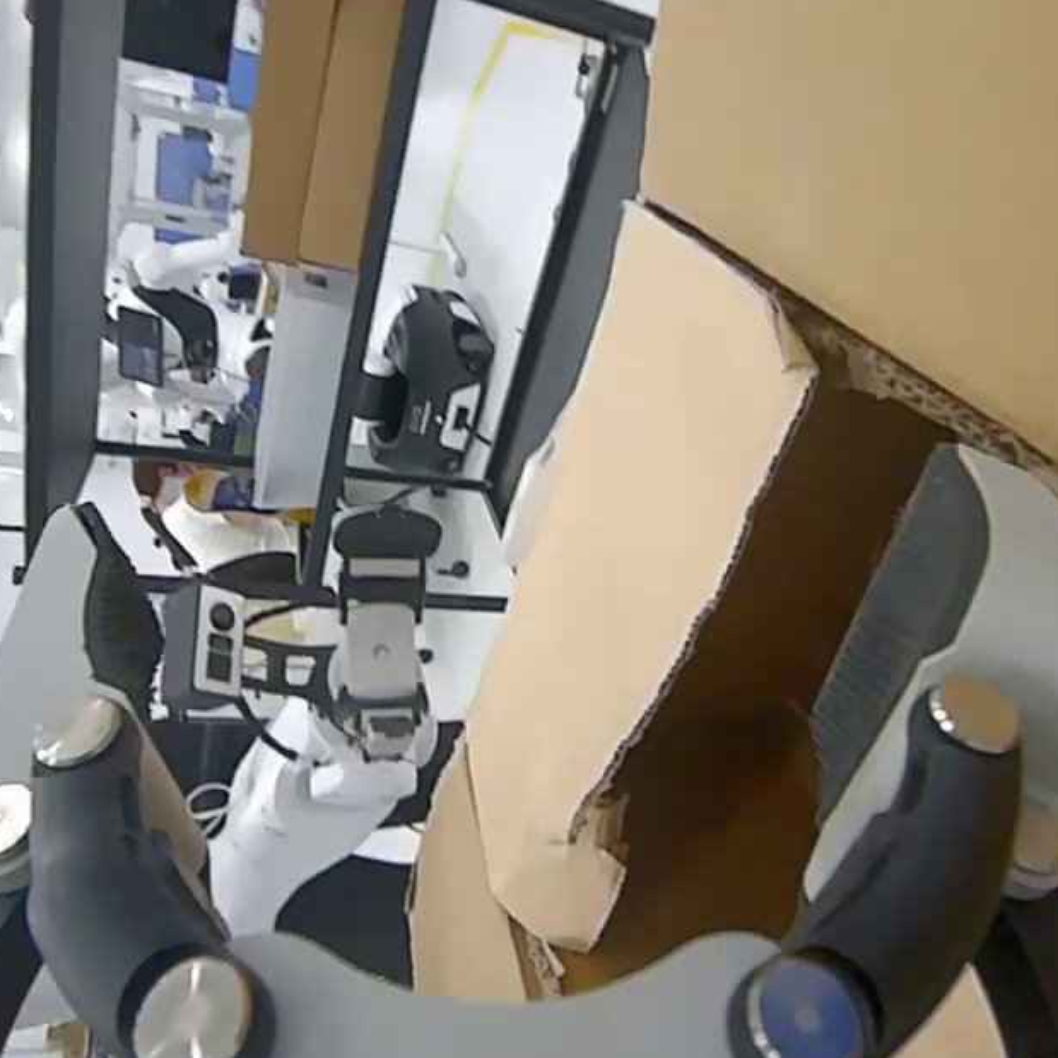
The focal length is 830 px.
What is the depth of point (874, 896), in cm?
6.2
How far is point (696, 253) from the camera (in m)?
0.207
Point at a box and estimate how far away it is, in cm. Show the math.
Location: (330, 5)
Opposite edges: (257, 99), (384, 113)
Span in pixels = √((384 - 257)² + (113 - 99)²) = 128 px
Real span ≈ 12.6 cm
Distance from the camera = focal length × real span / span in pixels = 830 × 12.6 / 128 = 81.7 cm
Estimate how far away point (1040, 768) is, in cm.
7.5
